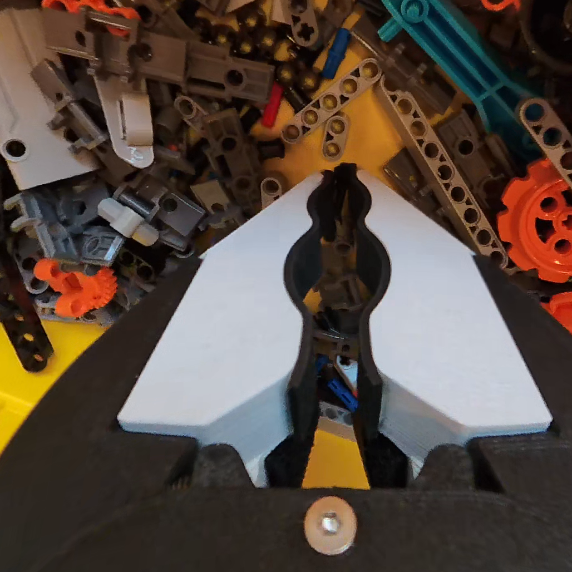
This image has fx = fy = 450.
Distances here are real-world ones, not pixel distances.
est. distance the point at x=204, y=255 to the point at x=20, y=243:
10.2 centimetres
the point at x=355, y=191 depth value:
11.8 centimetres
camera proximity the point at x=20, y=243 vs the point at x=504, y=1:
the point at x=504, y=1
distance from camera to the point at x=286, y=353:
7.8 centimetres
foreground pick, the point at x=9, y=121 vs the point at x=385, y=220:
the point at x=385, y=220
d(the point at x=286, y=353, the point at x=355, y=191):
5.7 centimetres
the point at x=204, y=255 depth:
10.0 centimetres
